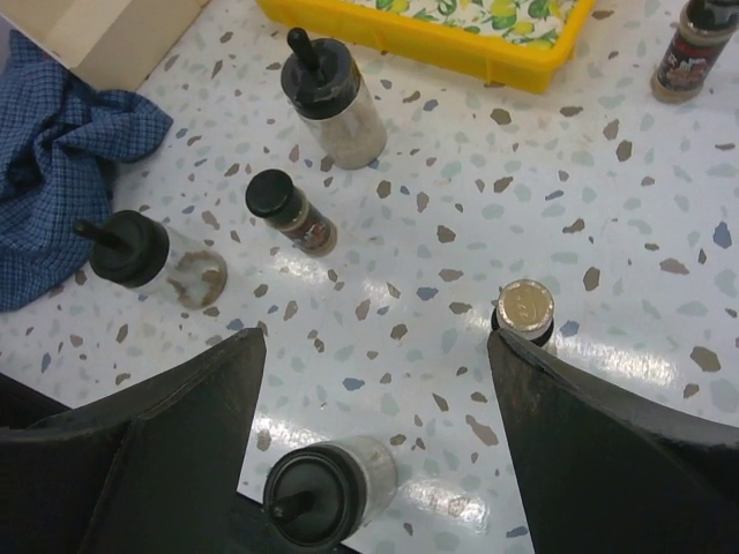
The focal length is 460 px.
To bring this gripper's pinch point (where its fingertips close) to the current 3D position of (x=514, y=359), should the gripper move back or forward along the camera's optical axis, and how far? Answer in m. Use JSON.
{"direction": "back", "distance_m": 0.028}

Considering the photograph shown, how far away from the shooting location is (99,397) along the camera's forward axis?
46.7 centimetres

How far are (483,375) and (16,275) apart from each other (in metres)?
0.505

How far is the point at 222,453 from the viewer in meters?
0.111

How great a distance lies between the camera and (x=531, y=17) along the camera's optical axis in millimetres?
413

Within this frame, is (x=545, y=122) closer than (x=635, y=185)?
No

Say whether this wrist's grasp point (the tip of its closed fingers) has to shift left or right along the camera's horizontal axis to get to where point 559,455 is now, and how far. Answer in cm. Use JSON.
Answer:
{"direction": "right", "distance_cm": 3.8}

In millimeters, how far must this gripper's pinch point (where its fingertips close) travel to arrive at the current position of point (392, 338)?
254

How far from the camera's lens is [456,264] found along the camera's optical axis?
404 millimetres

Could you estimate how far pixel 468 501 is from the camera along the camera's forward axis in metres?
0.352

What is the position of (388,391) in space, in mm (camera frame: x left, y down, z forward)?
(-8, 92, 390)

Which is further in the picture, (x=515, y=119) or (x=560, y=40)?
(x=515, y=119)

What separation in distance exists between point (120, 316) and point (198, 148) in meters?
0.206

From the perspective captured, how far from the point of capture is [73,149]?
1.567 feet

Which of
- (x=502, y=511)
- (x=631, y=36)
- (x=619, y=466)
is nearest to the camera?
(x=619, y=466)

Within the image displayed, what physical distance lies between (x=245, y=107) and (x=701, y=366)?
505 millimetres

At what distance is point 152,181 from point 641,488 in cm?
56.9

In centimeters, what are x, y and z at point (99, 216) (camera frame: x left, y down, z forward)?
(31.5, -7.7, 50.9)

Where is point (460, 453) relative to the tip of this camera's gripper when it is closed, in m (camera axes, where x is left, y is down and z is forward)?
(-0.067, 0.118, 0.213)

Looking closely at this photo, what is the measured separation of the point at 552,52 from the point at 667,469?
386mm

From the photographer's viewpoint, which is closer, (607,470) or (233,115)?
(607,470)

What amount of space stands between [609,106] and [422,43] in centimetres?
18.3

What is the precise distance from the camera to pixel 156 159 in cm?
53.0

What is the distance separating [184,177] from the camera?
512 millimetres

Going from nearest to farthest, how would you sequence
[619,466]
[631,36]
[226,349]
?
[619,466]
[226,349]
[631,36]

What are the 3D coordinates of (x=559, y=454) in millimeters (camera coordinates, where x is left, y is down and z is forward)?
(-36, 34, 91)

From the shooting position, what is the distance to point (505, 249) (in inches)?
15.58
